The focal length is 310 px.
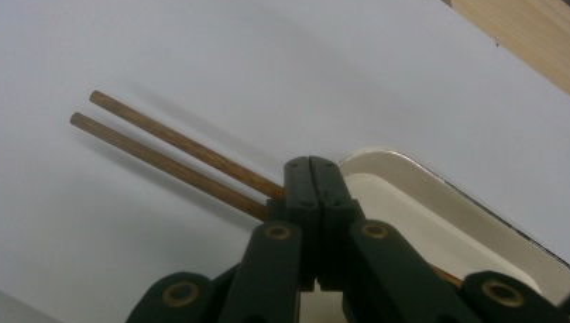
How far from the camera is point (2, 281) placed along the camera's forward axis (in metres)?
0.108

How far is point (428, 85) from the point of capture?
16.6 cm

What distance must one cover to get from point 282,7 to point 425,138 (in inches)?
3.89

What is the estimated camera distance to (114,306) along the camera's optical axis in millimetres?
115

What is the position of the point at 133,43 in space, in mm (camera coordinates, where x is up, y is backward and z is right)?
(52, -132, -66)

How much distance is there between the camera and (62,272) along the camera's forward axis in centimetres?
11.3

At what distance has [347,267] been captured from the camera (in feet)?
0.234

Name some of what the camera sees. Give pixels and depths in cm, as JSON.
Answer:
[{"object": "chopsticks", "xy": [168, 164], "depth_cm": 12.7}, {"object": "white table", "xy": [193, 48], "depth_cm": 13.8}, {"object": "small white dish", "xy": [433, 203], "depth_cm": 14.3}]

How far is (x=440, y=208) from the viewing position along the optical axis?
0.470 feet

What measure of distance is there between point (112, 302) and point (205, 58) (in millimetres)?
108

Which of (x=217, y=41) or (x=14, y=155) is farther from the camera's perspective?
(x=217, y=41)

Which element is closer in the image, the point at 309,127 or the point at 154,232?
the point at 154,232

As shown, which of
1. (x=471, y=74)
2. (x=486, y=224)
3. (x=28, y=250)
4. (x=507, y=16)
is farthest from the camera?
(x=507, y=16)

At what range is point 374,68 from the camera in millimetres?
159

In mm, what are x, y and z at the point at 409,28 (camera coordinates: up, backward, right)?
(73, -169, 69)

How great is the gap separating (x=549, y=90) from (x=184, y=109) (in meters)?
0.211

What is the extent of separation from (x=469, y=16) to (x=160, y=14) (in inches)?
7.74

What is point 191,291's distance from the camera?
5.4 cm
